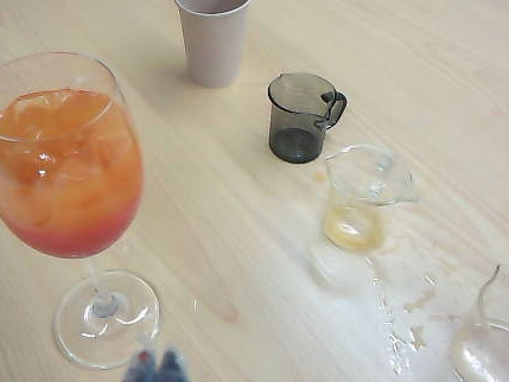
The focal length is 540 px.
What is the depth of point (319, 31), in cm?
64.3
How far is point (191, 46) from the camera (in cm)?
53.6
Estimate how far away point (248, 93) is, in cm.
56.0
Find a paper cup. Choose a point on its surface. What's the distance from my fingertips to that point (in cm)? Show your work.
Where the fingertips would meet: at (159, 361), depth ≈ 9.6 cm
Paper cup: at (211, 4), depth ≈ 55.6 cm
Ahead = object depth − fingertip depth = 55.6 − 9.6 = 46.0 cm
Right of the fingertips ≈ 1.1 cm
Down from the fingertips ≈ -18.9 cm
Straight-line distance = √(ahead² + right² + down²) = √(46.0² + 1.1² + (-18.9)²) = 49.7 cm
